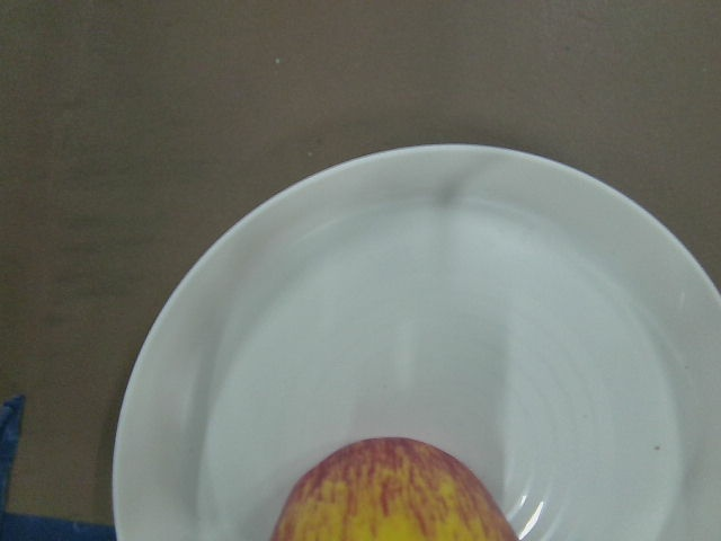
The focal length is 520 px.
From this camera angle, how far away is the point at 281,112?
0.16 meters

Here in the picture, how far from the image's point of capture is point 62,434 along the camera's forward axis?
0.16 metres

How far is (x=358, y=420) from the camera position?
0.16 meters

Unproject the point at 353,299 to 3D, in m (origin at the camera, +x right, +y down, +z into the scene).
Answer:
(-0.002, 0.008, 0.155)

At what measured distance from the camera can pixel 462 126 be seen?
0.535ft

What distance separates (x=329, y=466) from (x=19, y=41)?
154 mm

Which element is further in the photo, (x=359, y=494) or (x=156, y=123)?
(x=156, y=123)

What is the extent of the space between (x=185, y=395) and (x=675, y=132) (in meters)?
0.17

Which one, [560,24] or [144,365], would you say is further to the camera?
[560,24]

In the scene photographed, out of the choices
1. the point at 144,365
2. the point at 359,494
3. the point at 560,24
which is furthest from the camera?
the point at 560,24

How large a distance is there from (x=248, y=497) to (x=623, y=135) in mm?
161

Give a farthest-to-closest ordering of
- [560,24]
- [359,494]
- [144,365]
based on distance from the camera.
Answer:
1. [560,24]
2. [144,365]
3. [359,494]

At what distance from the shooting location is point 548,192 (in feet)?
0.49

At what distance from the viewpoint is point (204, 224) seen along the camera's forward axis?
0.16 metres

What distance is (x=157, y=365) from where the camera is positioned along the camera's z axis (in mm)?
143

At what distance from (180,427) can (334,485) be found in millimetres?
52

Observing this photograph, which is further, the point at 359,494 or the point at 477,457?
the point at 477,457

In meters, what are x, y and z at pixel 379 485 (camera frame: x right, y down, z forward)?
(0.004, 0.048, 0.119)

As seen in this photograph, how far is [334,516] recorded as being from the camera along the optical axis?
0.11 metres

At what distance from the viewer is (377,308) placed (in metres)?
0.16

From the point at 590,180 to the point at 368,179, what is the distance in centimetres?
6.2

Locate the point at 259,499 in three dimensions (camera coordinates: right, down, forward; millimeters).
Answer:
(-30, 67, 155)
